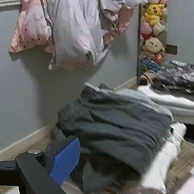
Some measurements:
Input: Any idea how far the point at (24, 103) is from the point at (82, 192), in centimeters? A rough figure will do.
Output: 116 cm
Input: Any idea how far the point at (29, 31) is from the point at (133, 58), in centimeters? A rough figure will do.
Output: 134 cm
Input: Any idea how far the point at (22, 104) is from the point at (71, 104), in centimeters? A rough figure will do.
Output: 104 cm
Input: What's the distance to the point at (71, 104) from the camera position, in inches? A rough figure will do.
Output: 21 in
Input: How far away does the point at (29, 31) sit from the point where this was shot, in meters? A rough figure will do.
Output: 1.26 m
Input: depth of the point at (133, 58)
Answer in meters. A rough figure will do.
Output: 2.39 m
